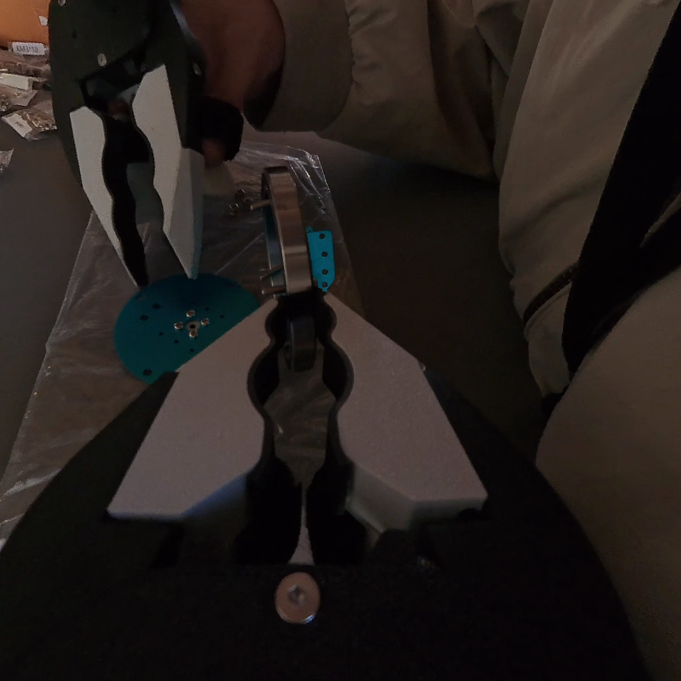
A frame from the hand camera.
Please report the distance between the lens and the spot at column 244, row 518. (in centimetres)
About 7.1 cm.
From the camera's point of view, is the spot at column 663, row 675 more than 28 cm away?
no
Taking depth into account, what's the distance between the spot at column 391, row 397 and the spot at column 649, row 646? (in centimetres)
I'd say 14.5 cm.
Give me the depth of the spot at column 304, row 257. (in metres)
Looks like 0.135 m.
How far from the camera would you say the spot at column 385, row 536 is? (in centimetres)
Its depth is about 6.1 cm.
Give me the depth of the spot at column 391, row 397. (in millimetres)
Roughly 90 mm from the viewpoint.
